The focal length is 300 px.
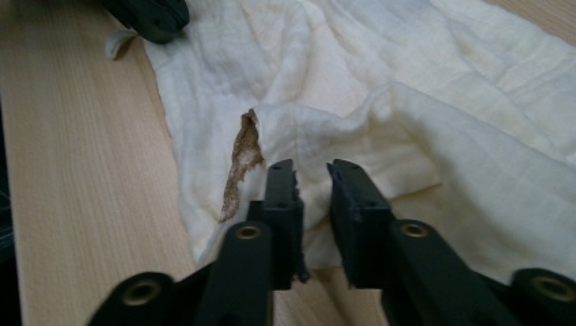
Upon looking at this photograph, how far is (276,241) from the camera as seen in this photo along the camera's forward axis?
0.07m

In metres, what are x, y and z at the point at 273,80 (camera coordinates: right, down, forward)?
(-0.006, -0.038, 0.135)

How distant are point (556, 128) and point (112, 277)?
0.633 feet

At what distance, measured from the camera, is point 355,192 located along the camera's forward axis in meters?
0.08

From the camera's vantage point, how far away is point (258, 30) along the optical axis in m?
0.17

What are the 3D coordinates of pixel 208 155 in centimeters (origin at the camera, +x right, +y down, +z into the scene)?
(-3.5, -0.3, 13.1)

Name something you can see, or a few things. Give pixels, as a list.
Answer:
- cloth [409,88]
- brown stain [241,163]

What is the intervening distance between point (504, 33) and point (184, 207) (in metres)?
0.17

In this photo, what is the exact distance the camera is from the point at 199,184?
12.9cm

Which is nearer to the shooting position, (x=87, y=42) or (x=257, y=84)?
(x=257, y=84)

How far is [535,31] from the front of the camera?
139mm

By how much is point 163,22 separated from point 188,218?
0.10 metres

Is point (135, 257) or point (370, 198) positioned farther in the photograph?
point (135, 257)

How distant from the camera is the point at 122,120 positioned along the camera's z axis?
155 millimetres

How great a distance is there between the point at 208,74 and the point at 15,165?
0.368 feet

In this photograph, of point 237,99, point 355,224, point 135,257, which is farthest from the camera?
point 237,99

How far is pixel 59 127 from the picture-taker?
0.525ft

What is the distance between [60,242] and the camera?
0.13 metres
